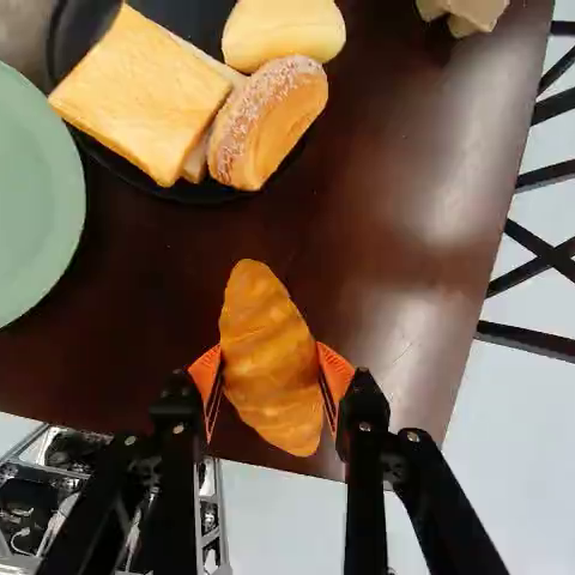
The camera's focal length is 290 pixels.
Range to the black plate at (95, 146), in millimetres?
around 249 mm
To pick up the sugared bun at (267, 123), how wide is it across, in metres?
around 0.067 m
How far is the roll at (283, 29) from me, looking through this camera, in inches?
around 9.5 in
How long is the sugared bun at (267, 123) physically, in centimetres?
around 12.8 cm
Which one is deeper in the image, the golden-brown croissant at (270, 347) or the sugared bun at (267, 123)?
the sugared bun
